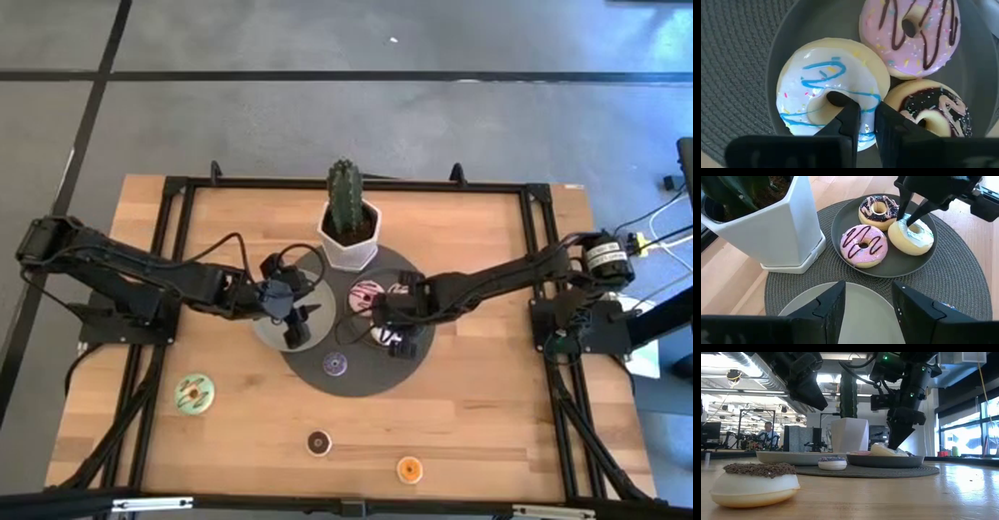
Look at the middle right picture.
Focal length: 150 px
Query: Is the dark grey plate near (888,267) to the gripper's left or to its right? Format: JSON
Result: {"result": "right"}
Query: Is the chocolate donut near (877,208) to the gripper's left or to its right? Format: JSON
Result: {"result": "right"}
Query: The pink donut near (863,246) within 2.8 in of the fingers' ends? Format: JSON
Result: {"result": false}
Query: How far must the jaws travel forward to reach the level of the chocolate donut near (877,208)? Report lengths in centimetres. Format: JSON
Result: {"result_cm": 22}
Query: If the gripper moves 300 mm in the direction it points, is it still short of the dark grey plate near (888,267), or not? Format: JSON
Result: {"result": false}
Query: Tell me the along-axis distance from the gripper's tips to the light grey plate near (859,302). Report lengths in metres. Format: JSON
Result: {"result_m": 0.10}
